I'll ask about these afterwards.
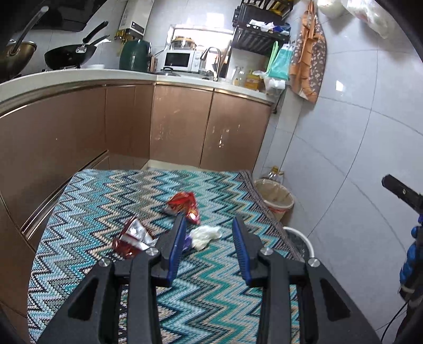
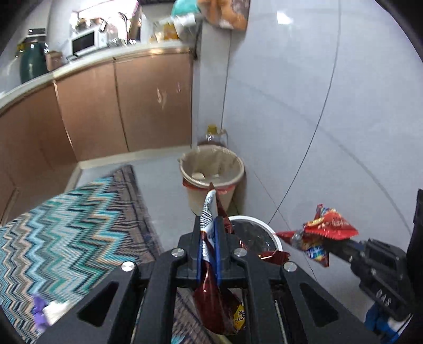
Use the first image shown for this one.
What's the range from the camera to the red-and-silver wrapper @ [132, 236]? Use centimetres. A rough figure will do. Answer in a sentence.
The depth of the red-and-silver wrapper @ [132, 236] is 25 centimetres.

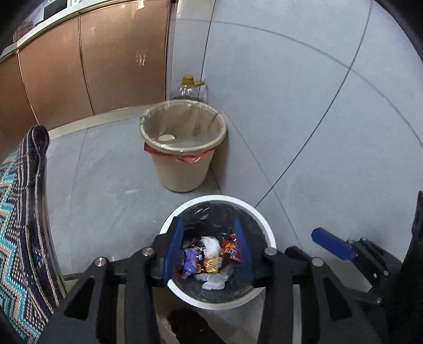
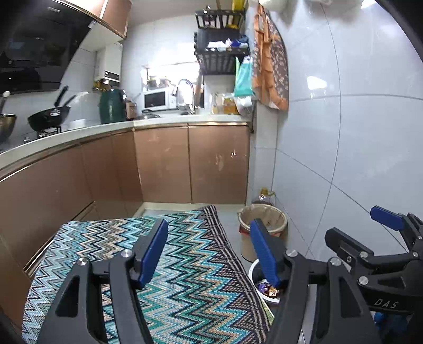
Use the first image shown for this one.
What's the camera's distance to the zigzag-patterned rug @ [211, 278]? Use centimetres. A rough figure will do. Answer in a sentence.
In camera coordinates, the zigzag-patterned rug @ [211, 278] has a depth of 25 centimetres.

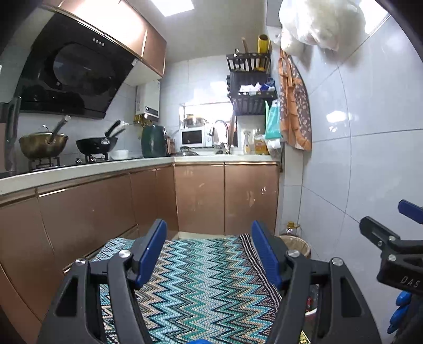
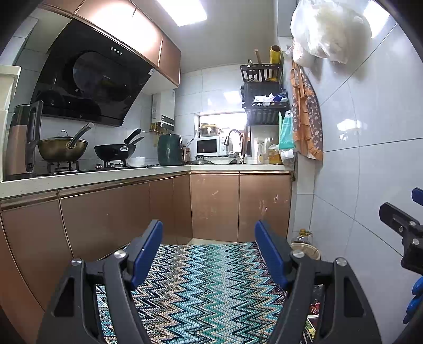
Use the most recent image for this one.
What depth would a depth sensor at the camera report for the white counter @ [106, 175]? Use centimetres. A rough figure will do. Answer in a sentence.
The camera sees the white counter @ [106, 175] at a depth of 60 centimetres.

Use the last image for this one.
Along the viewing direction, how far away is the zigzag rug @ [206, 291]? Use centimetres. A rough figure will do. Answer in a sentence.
The camera is separated from the zigzag rug @ [206, 291] by 39 centimetres.

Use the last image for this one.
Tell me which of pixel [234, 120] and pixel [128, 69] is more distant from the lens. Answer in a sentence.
In terms of distance to the camera, between pixel [234, 120] and pixel [128, 69] the larger belongs to pixel [234, 120].

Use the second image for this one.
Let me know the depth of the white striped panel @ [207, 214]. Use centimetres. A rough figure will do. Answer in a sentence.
From where the picture was taken, the white striped panel @ [207, 214] is about 12 centimetres away.

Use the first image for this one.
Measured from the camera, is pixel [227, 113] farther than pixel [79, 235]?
Yep.

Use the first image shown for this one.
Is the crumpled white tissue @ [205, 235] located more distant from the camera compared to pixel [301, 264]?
Yep.

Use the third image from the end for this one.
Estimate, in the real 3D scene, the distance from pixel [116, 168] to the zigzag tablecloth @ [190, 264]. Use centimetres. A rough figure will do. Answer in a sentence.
The direct distance between pixel [116, 168] and the zigzag tablecloth @ [190, 264] works out to 88 centimetres.

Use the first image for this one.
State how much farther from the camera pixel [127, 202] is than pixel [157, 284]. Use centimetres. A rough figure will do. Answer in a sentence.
Along the optical axis, pixel [127, 202] lies beyond pixel [157, 284] by 30 centimetres.

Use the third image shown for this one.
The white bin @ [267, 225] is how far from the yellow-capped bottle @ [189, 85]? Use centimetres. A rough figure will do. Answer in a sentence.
A string stretched from the yellow-capped bottle @ [189, 85] to the white bin @ [267, 225] would measure 57 centimetres.

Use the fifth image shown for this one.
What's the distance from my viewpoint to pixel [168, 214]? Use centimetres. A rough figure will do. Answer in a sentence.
Pixel [168, 214] has a depth from the camera of 133 centimetres.

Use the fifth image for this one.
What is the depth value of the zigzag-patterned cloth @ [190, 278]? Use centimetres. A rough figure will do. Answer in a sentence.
By my estimate, the zigzag-patterned cloth @ [190, 278] is 42 centimetres from the camera.

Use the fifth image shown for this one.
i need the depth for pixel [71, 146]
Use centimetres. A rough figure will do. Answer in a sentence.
The camera sees pixel [71, 146] at a depth of 88 centimetres.

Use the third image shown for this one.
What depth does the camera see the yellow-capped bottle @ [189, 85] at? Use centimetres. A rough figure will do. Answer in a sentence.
The z-distance from the camera to the yellow-capped bottle @ [189, 85] is 57 centimetres.

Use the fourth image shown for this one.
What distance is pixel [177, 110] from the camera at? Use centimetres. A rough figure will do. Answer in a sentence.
The z-distance from the camera to pixel [177, 110] is 160 centimetres.

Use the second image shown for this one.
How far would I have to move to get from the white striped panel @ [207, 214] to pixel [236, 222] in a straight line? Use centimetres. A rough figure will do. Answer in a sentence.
Going straight from the white striped panel @ [207, 214] to pixel [236, 222] covers 43 centimetres.

